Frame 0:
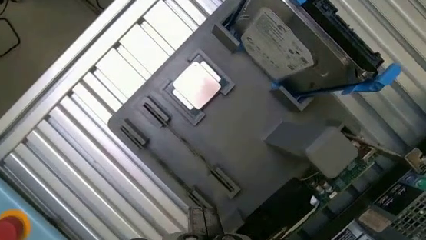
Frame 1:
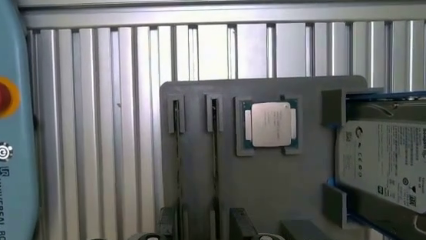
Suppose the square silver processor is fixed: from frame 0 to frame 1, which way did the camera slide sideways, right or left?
left
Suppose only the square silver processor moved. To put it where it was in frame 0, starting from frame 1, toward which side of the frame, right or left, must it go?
left
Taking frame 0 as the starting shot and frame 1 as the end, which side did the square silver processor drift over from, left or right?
left
